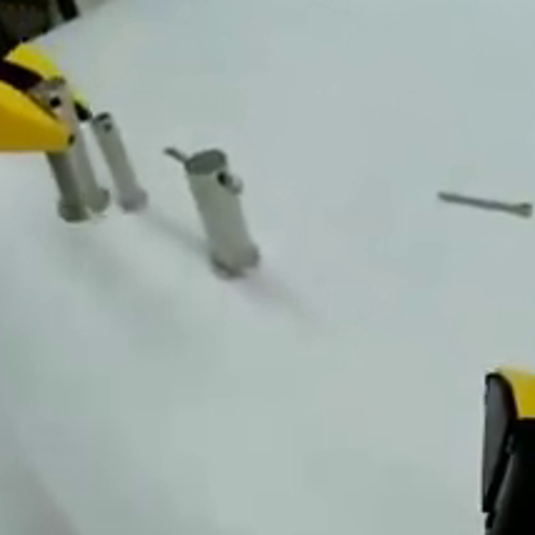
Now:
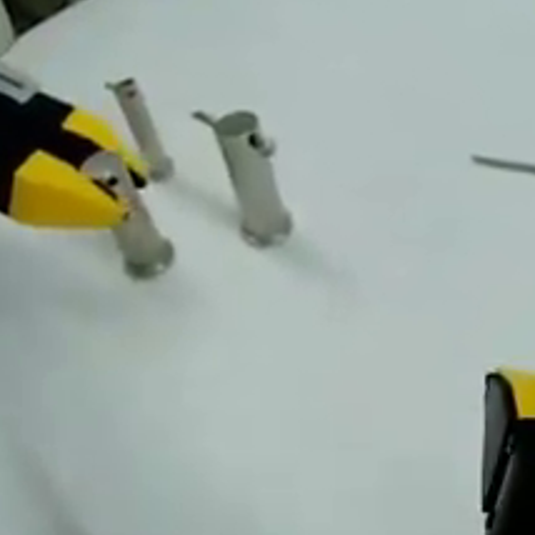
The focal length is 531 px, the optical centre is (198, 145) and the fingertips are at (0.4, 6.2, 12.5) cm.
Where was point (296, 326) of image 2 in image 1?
[264, 354]
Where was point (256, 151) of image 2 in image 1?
[225, 188]
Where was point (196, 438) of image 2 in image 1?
[169, 459]
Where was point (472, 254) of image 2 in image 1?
[437, 285]
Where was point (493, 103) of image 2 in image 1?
[463, 137]
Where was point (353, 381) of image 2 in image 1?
[320, 407]
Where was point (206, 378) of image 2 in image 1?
[178, 402]
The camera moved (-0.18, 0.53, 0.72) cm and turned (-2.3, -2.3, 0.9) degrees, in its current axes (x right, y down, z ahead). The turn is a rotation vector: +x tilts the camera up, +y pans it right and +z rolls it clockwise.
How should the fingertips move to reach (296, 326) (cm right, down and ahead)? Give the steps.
Match in image 1: (264, 354)
Lens distortion: too large to triangulate
Estimated depth ≈ 20.6 cm
Right of the camera ≈ 4.0 cm
Down from the camera ≈ 7.4 cm
From the fingertips = (right, down, depth) − fingertips = (4.0, 7.4, 20.6) − (0.4, 6.2, 12.5) = (3.6, 1.2, 8.1) cm
Between the fingers? no
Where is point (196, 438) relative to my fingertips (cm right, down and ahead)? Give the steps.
Match in image 1: (169, 459)
Lens distortion: too large to triangulate
Estimated depth ≈ 17.7 cm
Right of the camera ≈ -0.1 cm
Down from the camera ≈ 11.0 cm
From the fingertips = (right, down, depth) − fingertips = (-0.1, 11.0, 17.7) − (0.4, 6.2, 12.5) = (-0.5, 4.8, 5.2) cm
Between the fingers? no
